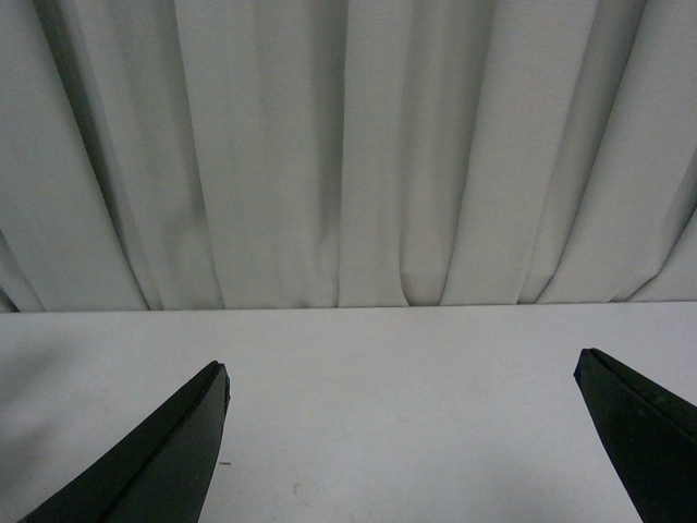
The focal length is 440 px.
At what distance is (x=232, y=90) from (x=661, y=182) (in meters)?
0.428

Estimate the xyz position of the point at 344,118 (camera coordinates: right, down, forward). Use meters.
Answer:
(-0.004, -0.136, 0.396)

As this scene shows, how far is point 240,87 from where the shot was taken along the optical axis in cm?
38.2

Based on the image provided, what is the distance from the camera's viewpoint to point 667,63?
0.369 m

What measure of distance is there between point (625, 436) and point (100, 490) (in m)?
0.093

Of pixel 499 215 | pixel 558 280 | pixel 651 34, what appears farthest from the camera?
pixel 558 280

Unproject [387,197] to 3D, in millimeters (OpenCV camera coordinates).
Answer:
(39, -71, 447)

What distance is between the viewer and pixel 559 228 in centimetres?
48.7

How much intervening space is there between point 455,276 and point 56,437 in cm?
43.9

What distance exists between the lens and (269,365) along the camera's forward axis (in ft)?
1.547

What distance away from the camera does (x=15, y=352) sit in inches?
19.48

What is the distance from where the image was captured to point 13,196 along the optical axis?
1.473ft

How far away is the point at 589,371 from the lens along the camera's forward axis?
0.094m

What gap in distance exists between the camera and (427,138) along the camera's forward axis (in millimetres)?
423

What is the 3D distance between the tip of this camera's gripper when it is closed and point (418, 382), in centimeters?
36.6

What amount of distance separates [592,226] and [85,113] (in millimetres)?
542

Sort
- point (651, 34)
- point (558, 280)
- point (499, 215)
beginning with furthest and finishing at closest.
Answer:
point (558, 280)
point (499, 215)
point (651, 34)

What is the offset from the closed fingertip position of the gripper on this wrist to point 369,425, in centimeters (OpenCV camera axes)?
(1.1, 12.5, 30.1)

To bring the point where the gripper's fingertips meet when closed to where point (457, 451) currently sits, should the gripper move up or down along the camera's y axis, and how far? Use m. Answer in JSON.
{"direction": "down", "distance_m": 0.139}

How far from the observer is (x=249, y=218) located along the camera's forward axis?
0.463 meters

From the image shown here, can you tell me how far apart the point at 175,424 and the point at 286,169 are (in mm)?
378

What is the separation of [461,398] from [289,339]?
20.3 cm

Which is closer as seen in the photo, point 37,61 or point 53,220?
point 37,61

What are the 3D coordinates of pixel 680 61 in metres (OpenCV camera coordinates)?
(0.283, -0.176, 0.368)

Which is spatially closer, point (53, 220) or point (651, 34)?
point (651, 34)

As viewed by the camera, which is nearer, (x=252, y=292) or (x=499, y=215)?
(x=499, y=215)

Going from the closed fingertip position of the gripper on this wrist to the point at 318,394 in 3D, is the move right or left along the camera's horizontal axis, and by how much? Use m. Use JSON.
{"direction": "left", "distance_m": 0.038}
